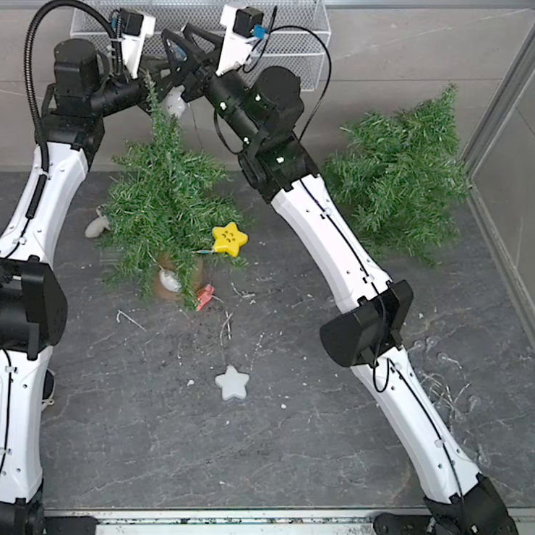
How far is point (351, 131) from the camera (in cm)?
87.7
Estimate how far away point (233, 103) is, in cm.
73.4
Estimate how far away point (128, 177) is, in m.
0.799
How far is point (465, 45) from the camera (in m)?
1.033
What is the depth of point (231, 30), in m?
0.688
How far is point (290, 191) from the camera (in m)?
0.693
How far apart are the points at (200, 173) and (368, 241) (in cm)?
34.7
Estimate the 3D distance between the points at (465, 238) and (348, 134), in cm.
42.9
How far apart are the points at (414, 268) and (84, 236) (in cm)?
67.9
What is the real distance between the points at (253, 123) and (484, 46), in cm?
62.7
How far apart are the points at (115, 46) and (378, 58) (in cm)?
57.8
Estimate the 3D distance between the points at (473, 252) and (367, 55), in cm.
46.1
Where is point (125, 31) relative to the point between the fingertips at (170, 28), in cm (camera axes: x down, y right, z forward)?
1.0, -6.3, -1.6
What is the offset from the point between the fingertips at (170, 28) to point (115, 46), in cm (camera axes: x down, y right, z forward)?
3.1, -7.7, -1.4
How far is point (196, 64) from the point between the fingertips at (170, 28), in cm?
9.1
